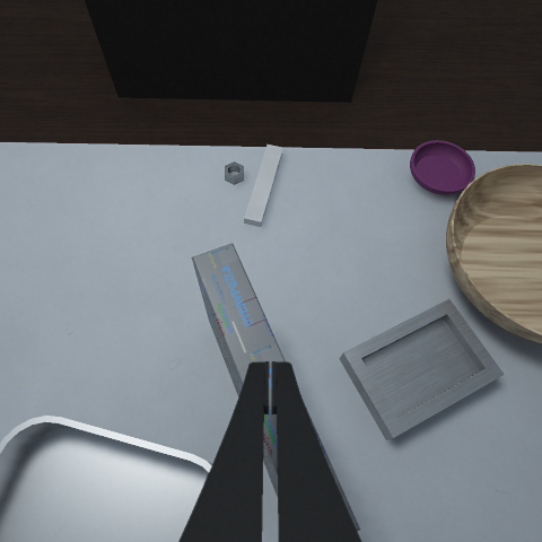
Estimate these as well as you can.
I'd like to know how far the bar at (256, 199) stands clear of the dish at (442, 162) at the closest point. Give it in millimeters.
110
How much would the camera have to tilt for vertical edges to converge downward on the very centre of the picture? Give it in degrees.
26
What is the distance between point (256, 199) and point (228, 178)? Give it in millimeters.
33
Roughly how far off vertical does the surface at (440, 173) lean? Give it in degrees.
90
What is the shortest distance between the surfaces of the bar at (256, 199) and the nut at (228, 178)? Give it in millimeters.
11
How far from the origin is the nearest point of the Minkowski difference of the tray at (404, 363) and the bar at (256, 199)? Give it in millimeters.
121
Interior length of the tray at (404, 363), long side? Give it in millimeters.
71
